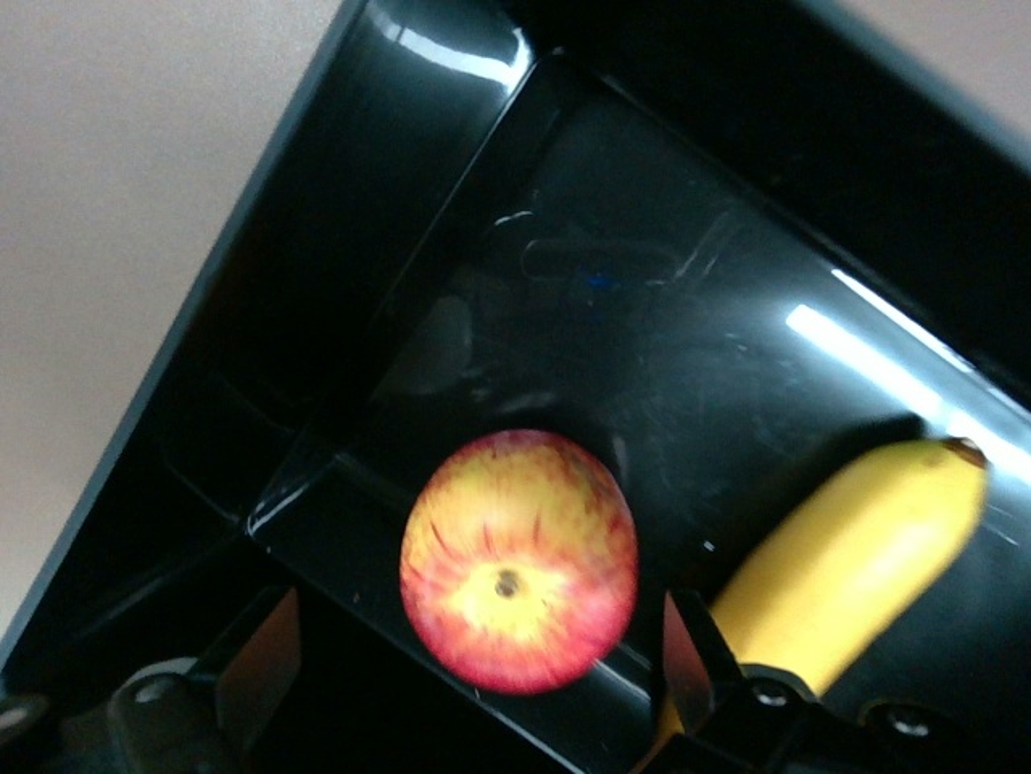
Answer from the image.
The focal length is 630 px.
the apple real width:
6.6 centimeters
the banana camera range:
18.1 centimeters
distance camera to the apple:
16.2 centimeters
